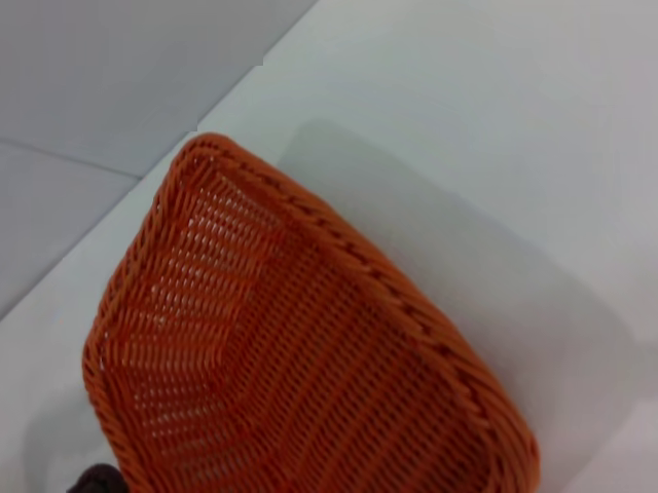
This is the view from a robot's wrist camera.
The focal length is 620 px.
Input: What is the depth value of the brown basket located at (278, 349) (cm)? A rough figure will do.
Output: about 45 cm
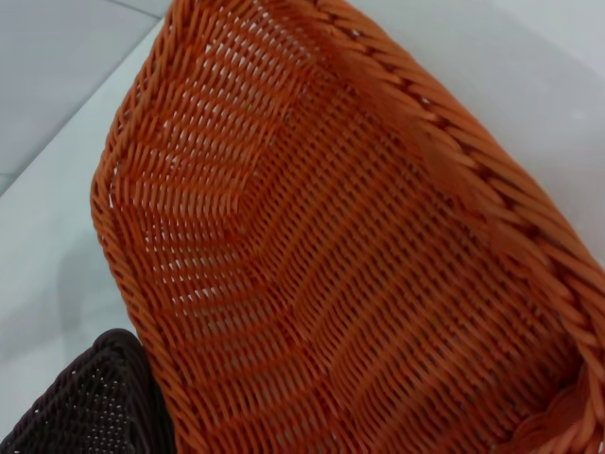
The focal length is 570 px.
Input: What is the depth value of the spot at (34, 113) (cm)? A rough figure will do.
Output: about 64 cm
